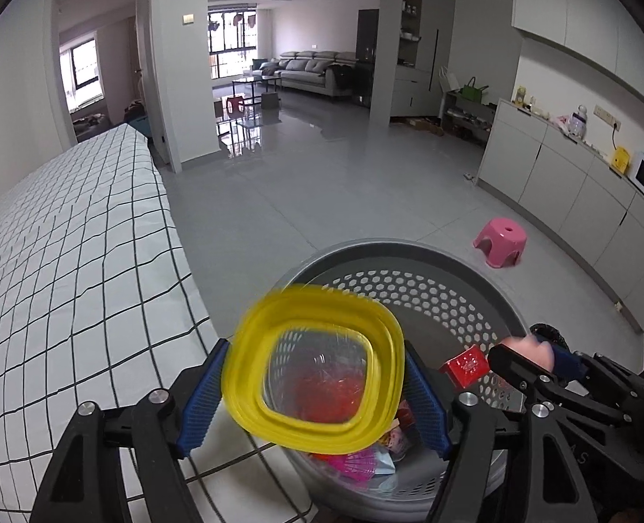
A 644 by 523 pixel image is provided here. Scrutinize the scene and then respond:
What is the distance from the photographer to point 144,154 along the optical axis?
1.448 feet

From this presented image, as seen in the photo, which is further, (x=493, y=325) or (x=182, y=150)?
(x=182, y=150)

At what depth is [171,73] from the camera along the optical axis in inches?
55.38

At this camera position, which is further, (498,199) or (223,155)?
(223,155)

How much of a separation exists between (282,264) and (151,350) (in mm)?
1103

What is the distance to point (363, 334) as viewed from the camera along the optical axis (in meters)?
0.117

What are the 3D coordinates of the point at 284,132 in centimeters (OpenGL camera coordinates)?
(-39.7, 139.9, -267.2)

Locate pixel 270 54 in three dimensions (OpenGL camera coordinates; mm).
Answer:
(-1256, 5254, -5301)

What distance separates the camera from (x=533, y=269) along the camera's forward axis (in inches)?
52.36

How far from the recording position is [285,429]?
0.290 feet

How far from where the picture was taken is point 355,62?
3481mm

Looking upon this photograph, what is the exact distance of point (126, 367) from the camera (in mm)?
140

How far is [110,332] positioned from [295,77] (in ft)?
17.262

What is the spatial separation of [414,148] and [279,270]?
210.5 centimetres

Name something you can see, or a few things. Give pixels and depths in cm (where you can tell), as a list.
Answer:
- yellow square plastic lid (314, 370)
- checked cloth (71, 287)
- grey perforated basket (402, 296): 32.1 cm
- red packet (467, 364): 23.3 cm

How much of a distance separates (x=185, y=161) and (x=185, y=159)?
0.017 meters

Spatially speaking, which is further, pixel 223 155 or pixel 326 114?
pixel 326 114

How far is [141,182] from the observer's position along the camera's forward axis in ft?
1.074
